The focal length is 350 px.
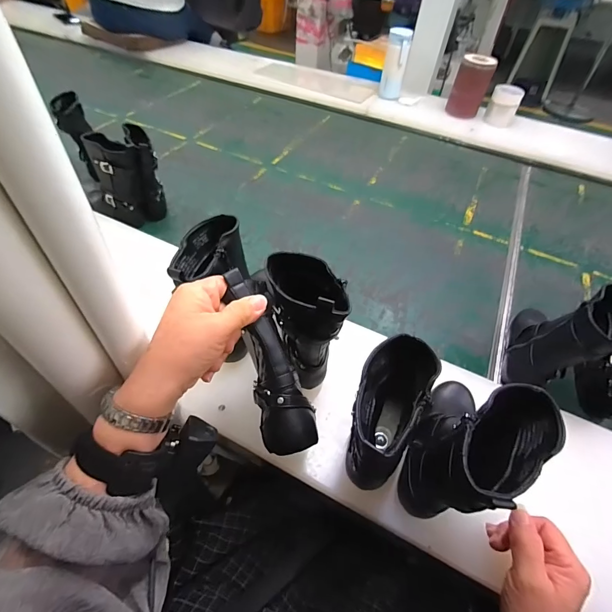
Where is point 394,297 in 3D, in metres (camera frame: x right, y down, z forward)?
(0.170, -0.017, 0.660)

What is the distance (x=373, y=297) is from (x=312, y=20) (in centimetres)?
137.1

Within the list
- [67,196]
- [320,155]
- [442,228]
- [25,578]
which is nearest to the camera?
[67,196]

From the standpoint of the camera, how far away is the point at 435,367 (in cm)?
28.0

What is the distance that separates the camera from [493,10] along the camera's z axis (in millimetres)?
1808

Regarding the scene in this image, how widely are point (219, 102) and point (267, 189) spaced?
593 mm

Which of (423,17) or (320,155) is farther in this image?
(423,17)

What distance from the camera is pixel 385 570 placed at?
1.533 ft

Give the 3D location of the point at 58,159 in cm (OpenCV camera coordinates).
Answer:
(-12.4, -7.3, 17.3)

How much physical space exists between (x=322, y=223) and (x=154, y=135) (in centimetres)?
65.4

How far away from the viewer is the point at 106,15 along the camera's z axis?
53.25 inches

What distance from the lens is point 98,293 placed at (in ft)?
0.757

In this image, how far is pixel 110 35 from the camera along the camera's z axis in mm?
1390

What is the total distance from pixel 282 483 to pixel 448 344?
35.7 centimetres

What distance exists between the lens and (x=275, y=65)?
1.449 metres

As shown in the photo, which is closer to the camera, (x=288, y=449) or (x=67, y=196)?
(x=67, y=196)

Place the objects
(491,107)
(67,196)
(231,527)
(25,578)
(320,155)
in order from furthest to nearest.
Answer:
(491,107) → (320,155) → (231,527) → (25,578) → (67,196)

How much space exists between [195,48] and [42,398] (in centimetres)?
169.2

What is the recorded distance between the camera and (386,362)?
30.6 centimetres

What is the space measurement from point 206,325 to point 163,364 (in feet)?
0.139

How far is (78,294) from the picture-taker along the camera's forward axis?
0.224 metres

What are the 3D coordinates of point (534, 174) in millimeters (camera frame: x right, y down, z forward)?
(691, -398, 1043)
